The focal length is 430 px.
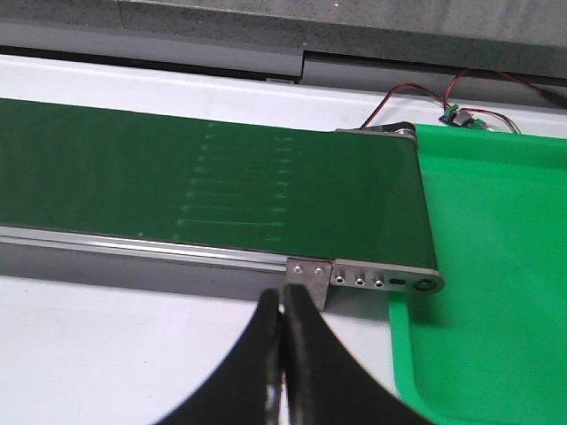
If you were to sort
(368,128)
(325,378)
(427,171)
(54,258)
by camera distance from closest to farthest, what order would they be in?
(325,378), (54,258), (368,128), (427,171)

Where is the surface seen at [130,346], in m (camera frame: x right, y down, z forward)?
(-0.122, 0.112, 0.340)

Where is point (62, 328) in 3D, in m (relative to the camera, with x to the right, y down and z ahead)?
(-0.178, 0.100, 0.347)

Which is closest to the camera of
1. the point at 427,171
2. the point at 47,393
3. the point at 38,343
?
the point at 47,393

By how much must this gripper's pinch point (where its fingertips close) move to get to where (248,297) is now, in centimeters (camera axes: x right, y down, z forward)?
(-3.3, 4.8, 25.0)

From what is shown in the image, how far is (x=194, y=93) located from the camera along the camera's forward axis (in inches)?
20.44

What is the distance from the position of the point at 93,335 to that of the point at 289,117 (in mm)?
298

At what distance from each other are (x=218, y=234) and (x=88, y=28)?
0.343 m

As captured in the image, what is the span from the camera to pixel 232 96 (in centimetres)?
51.9

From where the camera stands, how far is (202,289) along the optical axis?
1.201 ft

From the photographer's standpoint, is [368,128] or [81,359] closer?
[81,359]

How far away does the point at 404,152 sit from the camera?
378mm

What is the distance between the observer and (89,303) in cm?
36.3

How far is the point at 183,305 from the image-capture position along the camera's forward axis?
36.4cm

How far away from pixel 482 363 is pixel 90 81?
0.504 meters

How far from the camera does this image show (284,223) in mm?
329

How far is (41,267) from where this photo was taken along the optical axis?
0.370 metres

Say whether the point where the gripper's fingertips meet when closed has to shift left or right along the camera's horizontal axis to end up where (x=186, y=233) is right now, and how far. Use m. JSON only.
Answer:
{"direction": "left", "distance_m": 0.075}

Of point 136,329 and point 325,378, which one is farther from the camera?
point 136,329

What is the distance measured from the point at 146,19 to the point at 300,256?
33.8 centimetres

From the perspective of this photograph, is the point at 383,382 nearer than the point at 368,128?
Yes

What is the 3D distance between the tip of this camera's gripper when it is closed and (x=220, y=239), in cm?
20.7

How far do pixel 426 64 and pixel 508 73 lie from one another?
0.091 metres

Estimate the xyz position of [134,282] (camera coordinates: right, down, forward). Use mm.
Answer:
(-130, 68, 370)

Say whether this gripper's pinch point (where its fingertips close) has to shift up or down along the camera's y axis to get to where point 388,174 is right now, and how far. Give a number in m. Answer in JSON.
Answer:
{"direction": "up", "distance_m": 0.055}

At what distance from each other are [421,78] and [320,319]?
0.473 metres

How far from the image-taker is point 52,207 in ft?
1.076
